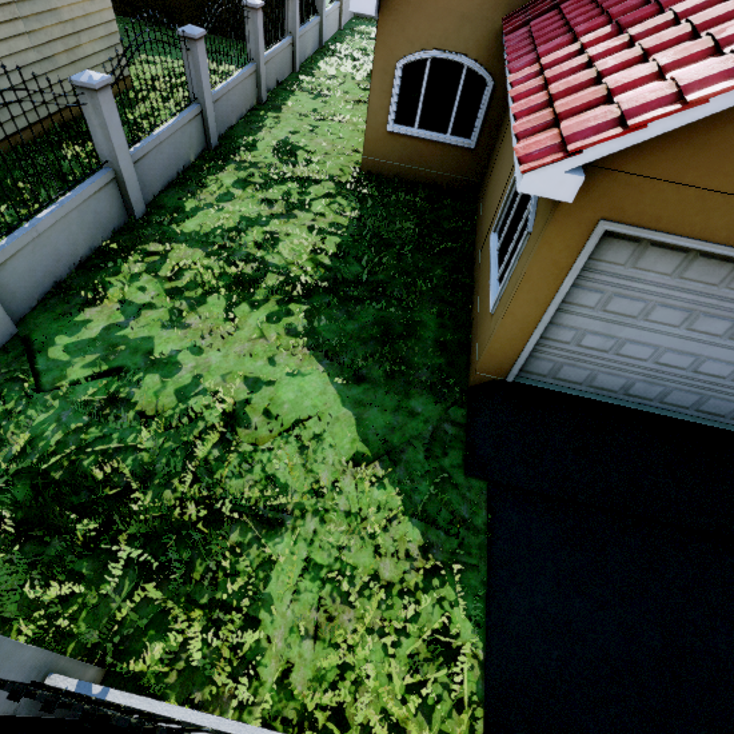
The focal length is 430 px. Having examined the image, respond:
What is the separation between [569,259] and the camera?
4.48 m

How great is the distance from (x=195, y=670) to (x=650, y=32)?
24.5 feet

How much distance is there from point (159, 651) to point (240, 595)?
795 millimetres

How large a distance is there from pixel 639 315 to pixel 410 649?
4408 mm

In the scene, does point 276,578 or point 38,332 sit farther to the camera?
point 38,332

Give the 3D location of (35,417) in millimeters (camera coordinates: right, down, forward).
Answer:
(-4081, 607, 5297)

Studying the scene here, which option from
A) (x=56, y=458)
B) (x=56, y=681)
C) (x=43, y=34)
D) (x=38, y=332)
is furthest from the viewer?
(x=43, y=34)

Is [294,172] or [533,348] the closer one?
[533,348]

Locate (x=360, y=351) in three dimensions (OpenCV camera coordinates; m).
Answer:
(-0.09, -0.25, 6.58)

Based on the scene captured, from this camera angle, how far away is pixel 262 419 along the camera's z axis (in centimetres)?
562

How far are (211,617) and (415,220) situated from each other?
25.8 feet

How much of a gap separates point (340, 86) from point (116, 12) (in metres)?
9.95

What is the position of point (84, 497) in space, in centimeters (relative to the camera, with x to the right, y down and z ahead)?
(-313, 144, 481)

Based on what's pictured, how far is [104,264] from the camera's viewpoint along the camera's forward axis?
7145mm

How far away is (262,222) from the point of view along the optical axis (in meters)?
8.48

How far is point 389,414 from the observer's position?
5909mm

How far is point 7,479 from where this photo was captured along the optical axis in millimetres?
4828

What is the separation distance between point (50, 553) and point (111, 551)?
1.99ft

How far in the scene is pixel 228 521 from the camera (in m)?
4.80

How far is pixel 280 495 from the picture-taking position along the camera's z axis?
4.93m

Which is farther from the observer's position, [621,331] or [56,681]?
[621,331]

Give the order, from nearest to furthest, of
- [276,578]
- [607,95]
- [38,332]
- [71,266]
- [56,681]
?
[56,681]
[607,95]
[276,578]
[38,332]
[71,266]

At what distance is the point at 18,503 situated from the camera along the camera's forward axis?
464cm
